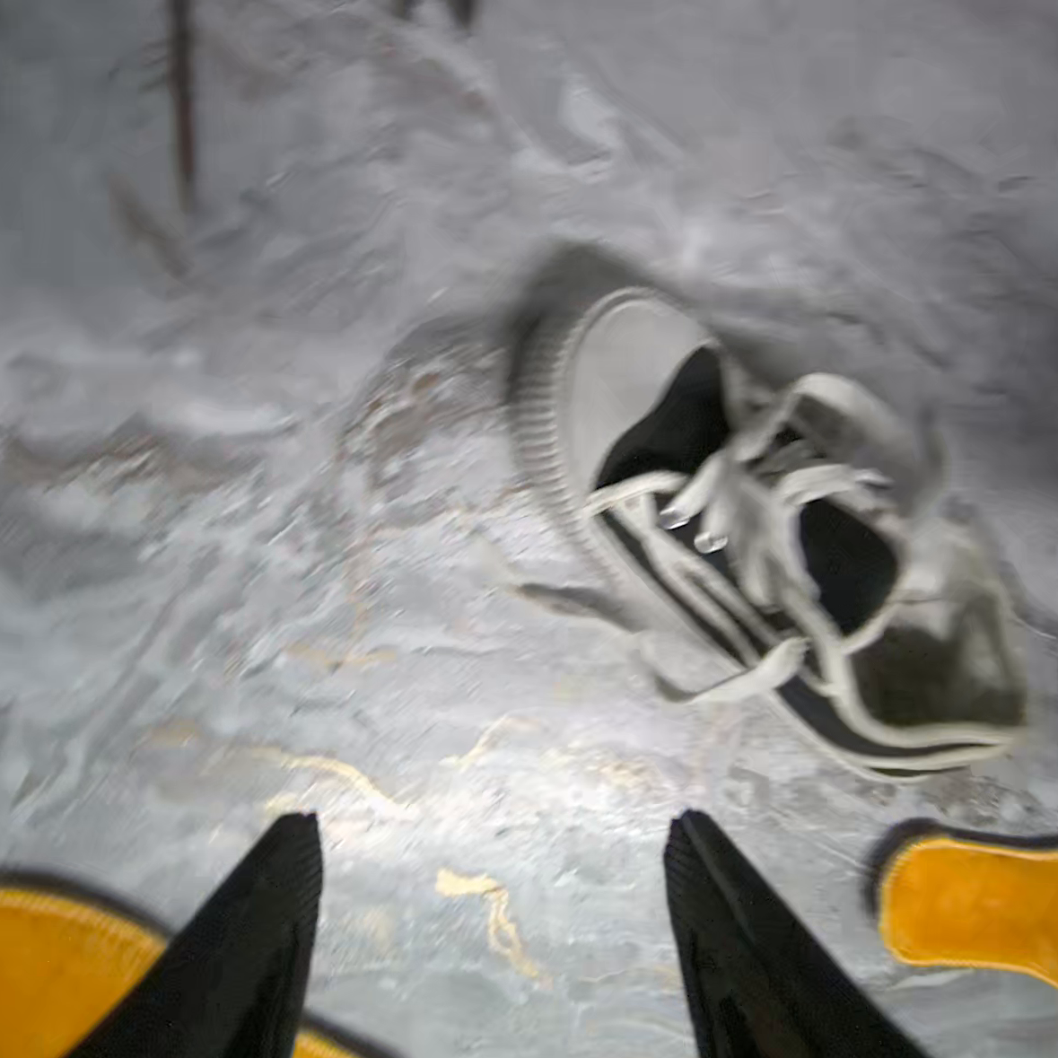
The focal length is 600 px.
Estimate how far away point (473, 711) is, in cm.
25.9
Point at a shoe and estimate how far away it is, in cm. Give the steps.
Position in the image: (735, 495)
Edges: (619, 290), (919, 776)
Size in pixels = sqrt((919 - 619)**2 + (776 - 290)**2) = 571 px
Actual size ~ 20.9 cm
Depth = focal length * actual size / size in pixels = 600 * 20.9 / 571 = 22.0 cm
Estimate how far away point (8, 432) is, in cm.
21.6
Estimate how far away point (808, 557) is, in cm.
20.8
